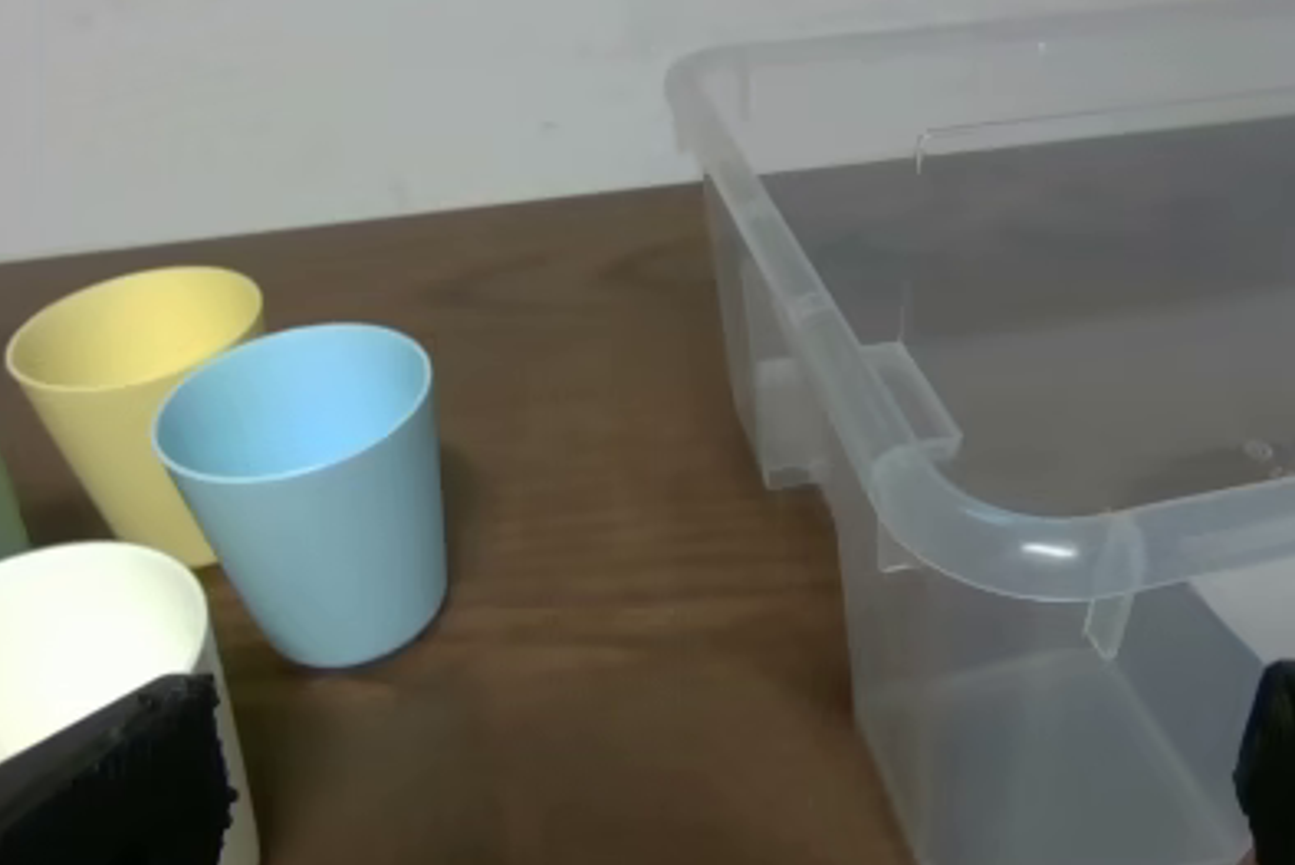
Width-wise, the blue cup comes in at 6.5 cm.
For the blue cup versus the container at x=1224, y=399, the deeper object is the container.
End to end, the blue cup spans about 10.1 cm.
